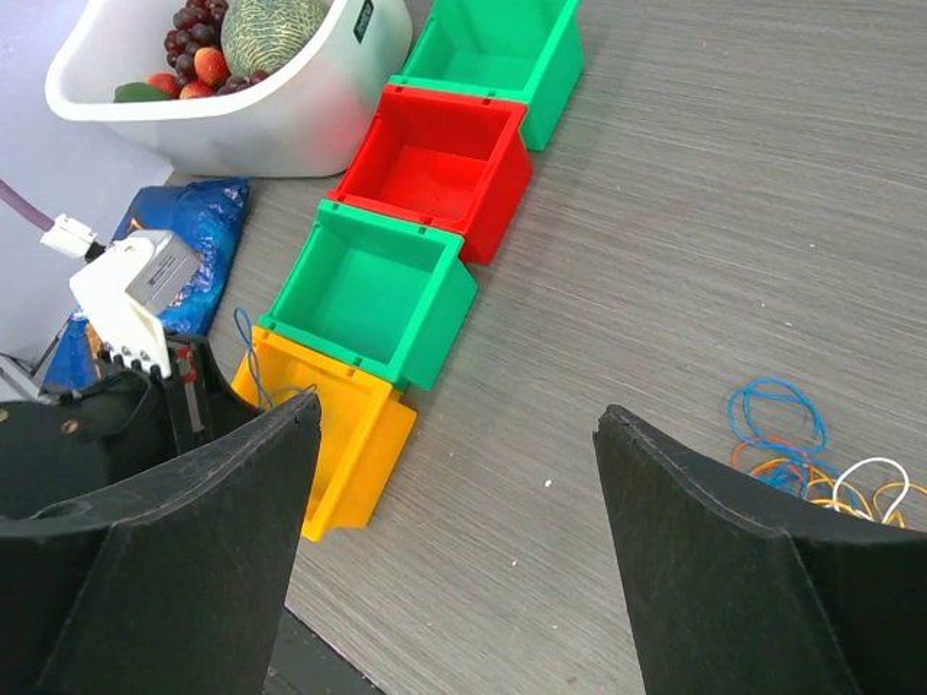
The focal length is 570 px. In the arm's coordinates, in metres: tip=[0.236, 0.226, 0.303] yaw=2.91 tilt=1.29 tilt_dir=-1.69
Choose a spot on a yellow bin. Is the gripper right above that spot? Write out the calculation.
Yellow bin: at (365, 419)
Going straight down, the gripper lands at: (601, 520)
Offset right in the image ≈ -0.146 m
Offset up in the image ≈ 0.064 m
Image right, in the arm's axes = (cos(yaw), sin(yaw)) = (cos(2.91), sin(2.91)) = (-0.973, 0.230)
Image up, in the arm's axes = (-sin(yaw), cos(yaw)) = (-0.230, -0.973)
Move = offset right × image right + offset up × image up = -0.146 × (-0.973, 0.230) + 0.064 × (-0.230, -0.973) = (0.127, -0.096) m
Goal = tip + move = (0.236, 0.226) + (0.127, -0.096) = (0.363, 0.130) m
Distance to move = √(0.127² + (-0.096)²) = 0.159 m
Lined up (within 0.02 m)? 0.159 ≥ 0.02, so no
